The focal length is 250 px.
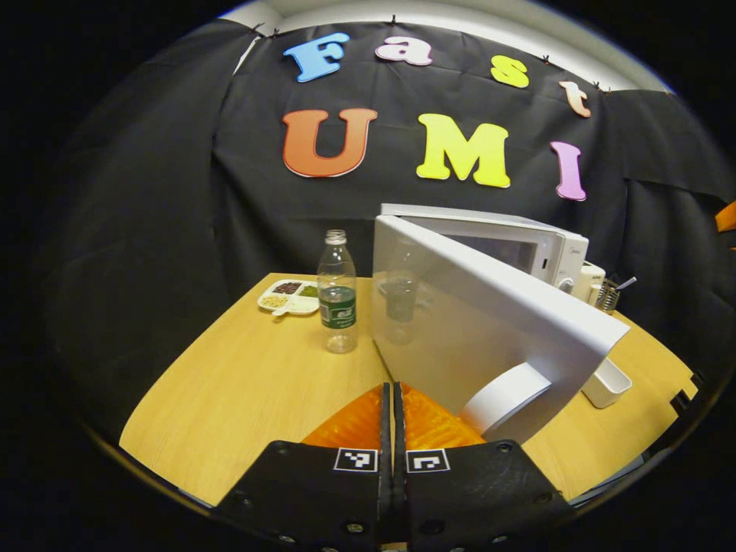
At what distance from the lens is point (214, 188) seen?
62.4cm

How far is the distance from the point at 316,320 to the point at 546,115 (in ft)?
3.86

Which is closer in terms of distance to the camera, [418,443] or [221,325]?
[418,443]

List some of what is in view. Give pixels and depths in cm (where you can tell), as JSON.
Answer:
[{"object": "wooden table", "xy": [248, 383], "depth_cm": 29.2}, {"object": "door handle", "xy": [504, 395], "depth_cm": 9.0}, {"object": "clear bottle", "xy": [338, 295]}]

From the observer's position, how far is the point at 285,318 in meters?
0.47

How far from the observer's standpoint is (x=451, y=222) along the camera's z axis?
13.25 inches

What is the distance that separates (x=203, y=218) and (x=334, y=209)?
42.5cm

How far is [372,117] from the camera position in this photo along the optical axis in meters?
0.63

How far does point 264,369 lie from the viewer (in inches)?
12.90

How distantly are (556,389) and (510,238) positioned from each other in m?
0.33

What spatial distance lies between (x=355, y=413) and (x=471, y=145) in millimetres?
882

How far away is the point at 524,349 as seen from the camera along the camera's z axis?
0.337 feet

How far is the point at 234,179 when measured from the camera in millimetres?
643

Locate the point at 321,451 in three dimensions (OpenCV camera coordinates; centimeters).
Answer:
(-1.9, 7.0, 6.4)

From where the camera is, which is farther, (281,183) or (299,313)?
(281,183)

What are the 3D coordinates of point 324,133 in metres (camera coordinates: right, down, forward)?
(-0.153, -0.508, 0.643)

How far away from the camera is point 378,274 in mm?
341
